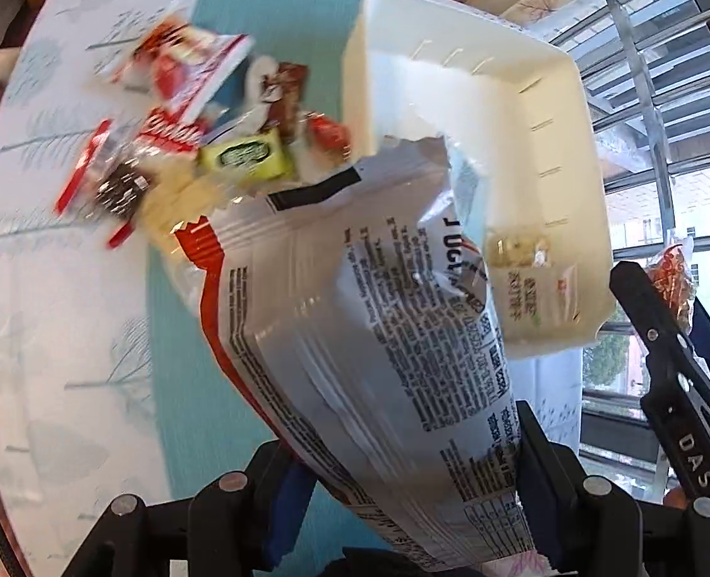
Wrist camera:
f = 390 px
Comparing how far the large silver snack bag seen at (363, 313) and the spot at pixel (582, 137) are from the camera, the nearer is the large silver snack bag seen at (363, 313).
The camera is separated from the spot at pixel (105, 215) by 11 inches.
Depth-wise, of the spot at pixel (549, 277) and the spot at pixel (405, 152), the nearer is the spot at pixel (405, 152).
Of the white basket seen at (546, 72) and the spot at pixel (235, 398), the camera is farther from the white basket seen at (546, 72).
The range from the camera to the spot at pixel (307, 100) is 13 inches.
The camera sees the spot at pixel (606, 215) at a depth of 13 inches.
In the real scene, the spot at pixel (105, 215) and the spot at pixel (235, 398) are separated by 8 inches, point to point.
